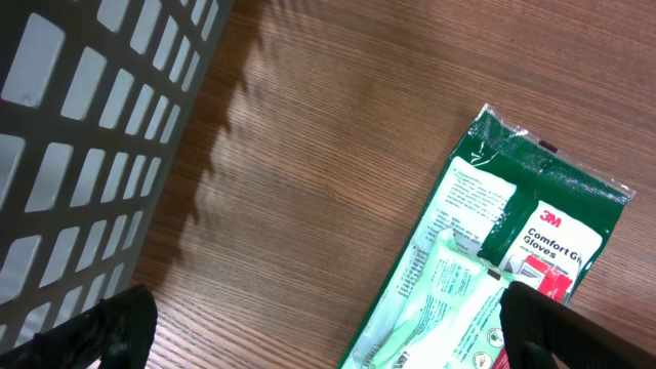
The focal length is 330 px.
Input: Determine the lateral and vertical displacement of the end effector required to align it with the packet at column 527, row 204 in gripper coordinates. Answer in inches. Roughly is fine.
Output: 6 in to the right; 2 in down.
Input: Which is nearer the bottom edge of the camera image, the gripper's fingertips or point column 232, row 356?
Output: Point column 232, row 356.
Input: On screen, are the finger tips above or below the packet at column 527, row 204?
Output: Below.
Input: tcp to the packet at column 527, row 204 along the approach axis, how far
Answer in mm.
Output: 150 mm.
